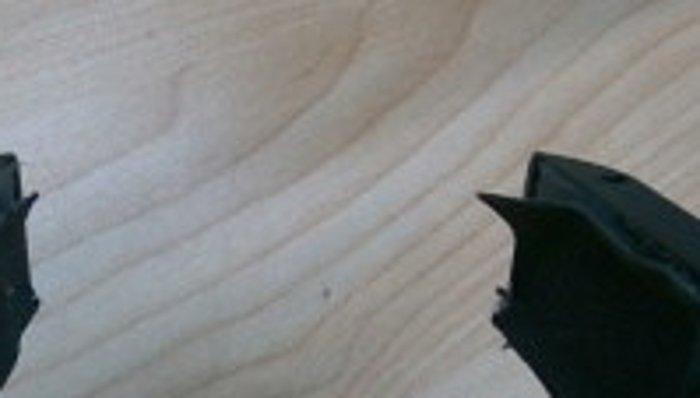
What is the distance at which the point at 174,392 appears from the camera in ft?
0.45

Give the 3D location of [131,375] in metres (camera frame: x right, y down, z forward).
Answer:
(-0.040, 0.032, 0.135)

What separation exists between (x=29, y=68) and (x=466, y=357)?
110 mm

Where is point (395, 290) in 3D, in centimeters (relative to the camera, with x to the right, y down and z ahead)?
(0.9, 1.9, 16.2)

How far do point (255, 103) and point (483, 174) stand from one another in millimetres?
55

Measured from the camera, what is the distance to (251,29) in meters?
0.18

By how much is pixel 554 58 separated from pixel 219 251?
4.21 inches

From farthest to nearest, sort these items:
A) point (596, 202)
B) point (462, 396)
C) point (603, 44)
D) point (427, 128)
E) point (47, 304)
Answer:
point (603, 44), point (427, 128), point (462, 396), point (47, 304), point (596, 202)

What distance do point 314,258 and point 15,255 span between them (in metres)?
0.07

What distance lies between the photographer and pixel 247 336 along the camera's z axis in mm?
146

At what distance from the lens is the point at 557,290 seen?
0.322ft

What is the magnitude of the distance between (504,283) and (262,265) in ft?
0.18

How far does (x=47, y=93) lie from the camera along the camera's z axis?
0.16m

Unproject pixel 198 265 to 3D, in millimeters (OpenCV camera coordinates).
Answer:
(-30, 13, 150)

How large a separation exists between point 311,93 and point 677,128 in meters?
0.10

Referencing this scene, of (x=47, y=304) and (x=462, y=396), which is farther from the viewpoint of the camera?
(x=462, y=396)

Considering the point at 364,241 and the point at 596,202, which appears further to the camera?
the point at 364,241

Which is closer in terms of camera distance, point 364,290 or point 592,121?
point 364,290

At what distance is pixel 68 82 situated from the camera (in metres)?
0.16

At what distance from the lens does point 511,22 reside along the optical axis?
211 mm

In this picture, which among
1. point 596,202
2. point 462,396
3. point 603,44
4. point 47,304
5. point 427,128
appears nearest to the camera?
point 596,202

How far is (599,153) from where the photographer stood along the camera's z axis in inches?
7.83

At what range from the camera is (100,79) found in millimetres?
162
